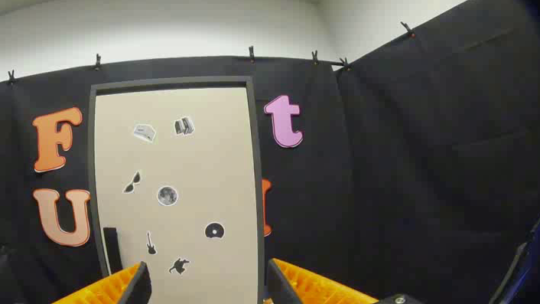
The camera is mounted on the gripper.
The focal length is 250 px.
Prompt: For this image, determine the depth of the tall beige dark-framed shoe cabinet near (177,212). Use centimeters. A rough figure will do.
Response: 48 centimetres

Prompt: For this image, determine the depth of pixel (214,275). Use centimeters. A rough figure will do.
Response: 48 centimetres

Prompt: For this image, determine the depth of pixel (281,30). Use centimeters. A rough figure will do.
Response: 183 centimetres

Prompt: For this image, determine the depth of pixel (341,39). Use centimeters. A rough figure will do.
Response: 185 centimetres

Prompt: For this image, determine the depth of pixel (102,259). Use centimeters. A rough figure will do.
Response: 45 centimetres

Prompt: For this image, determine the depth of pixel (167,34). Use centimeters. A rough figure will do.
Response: 150 centimetres

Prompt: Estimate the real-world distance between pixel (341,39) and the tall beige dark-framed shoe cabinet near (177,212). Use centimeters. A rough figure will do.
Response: 201 centimetres

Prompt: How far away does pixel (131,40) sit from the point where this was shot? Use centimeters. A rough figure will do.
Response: 140 centimetres

